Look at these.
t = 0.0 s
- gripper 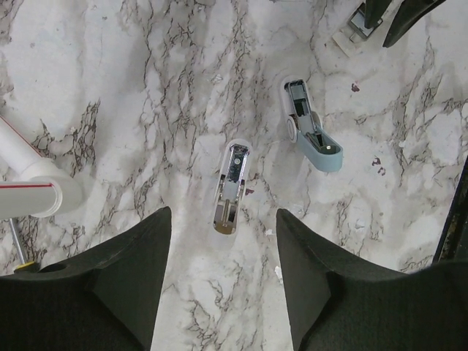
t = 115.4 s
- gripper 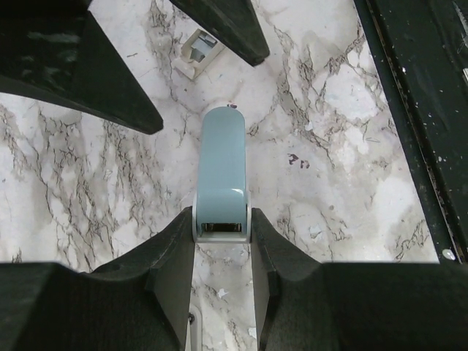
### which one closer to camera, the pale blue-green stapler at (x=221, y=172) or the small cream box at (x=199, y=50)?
the pale blue-green stapler

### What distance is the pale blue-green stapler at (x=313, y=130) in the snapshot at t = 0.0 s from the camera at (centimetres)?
27.0 centimetres

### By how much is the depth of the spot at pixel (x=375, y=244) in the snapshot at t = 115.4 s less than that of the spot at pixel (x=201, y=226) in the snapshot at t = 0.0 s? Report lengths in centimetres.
5.2 centimetres

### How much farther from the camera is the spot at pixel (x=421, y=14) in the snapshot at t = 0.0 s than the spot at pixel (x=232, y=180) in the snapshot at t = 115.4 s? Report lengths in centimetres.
5.9 centimetres

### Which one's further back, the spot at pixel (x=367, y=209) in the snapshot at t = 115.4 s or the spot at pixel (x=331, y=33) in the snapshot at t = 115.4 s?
the spot at pixel (x=331, y=33) in the snapshot at t = 115.4 s

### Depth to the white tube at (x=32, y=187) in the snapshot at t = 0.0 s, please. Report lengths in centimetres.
20.3 centimetres

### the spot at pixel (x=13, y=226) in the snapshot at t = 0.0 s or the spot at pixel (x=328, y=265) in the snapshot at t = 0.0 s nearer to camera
the spot at pixel (x=328, y=265) in the snapshot at t = 0.0 s

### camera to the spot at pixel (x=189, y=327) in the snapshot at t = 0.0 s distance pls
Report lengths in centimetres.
28.4 centimetres

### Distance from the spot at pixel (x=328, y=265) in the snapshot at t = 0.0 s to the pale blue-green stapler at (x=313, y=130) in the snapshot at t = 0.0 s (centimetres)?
21.1 centimetres

